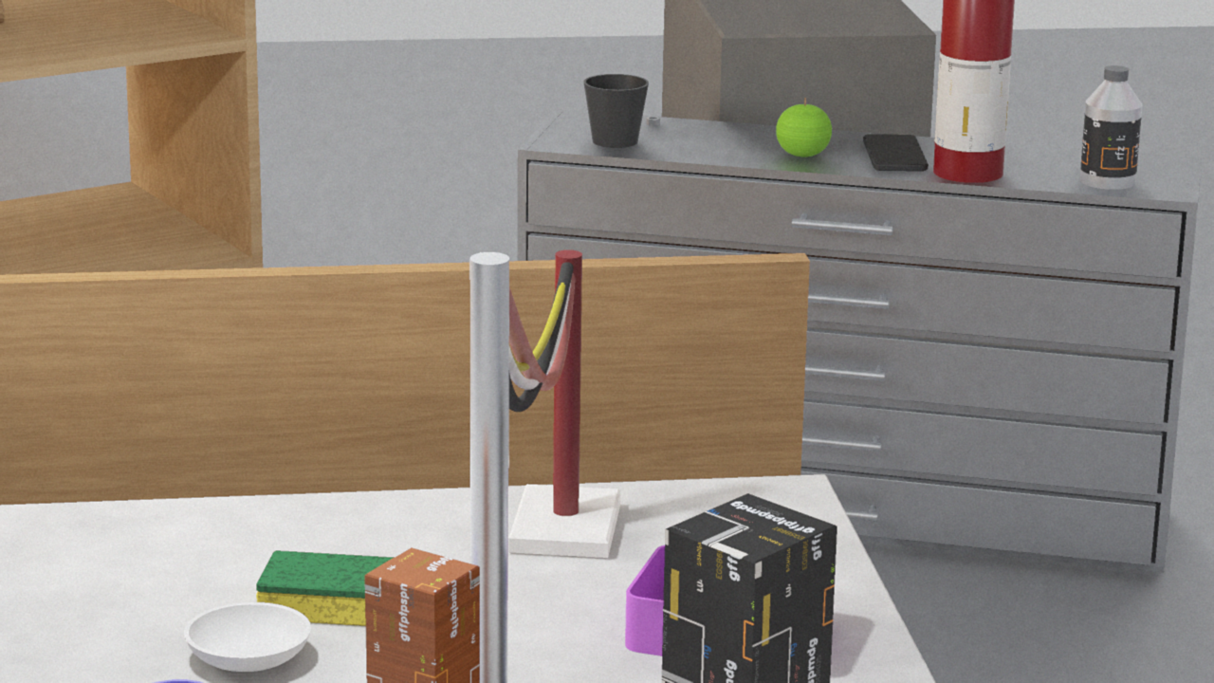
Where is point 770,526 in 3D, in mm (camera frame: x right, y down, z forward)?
(90, 102, 1547)

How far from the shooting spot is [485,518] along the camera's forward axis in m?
1.570

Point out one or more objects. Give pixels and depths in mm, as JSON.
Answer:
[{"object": "sponge", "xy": [319, 584], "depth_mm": 1868}]

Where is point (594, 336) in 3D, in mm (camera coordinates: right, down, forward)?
(-10, -4, 2217)

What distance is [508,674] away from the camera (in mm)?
1807

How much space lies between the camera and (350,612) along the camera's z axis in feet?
6.124

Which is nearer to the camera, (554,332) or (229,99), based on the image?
(554,332)

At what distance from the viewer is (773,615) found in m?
1.526

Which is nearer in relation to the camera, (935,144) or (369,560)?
(369,560)

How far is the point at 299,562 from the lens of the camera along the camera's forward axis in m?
1.902

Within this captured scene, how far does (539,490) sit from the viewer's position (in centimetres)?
205.4

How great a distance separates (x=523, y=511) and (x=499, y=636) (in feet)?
1.388

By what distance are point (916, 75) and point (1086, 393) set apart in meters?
0.523

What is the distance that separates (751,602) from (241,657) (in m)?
0.414

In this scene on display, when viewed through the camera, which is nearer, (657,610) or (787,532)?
(787,532)

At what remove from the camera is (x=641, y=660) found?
72.02 inches

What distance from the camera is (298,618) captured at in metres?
1.837

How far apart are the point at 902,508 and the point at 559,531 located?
1707mm
